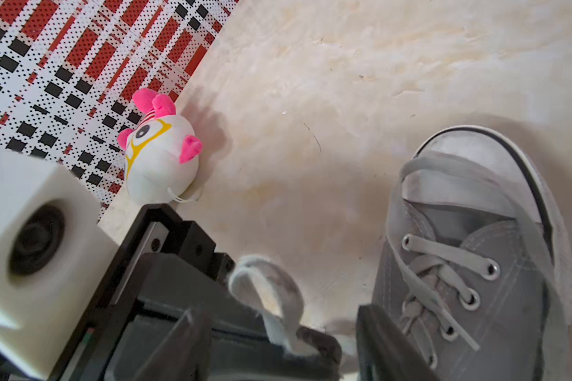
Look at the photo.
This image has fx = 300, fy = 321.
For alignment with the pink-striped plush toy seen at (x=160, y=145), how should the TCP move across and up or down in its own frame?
It's 153mm left and 69mm down in the gripper's frame.
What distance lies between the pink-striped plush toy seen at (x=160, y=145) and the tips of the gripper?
It's 330mm.
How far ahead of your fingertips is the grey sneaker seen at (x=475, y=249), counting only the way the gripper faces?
Close to 53mm.
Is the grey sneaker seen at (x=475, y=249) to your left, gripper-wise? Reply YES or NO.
NO.
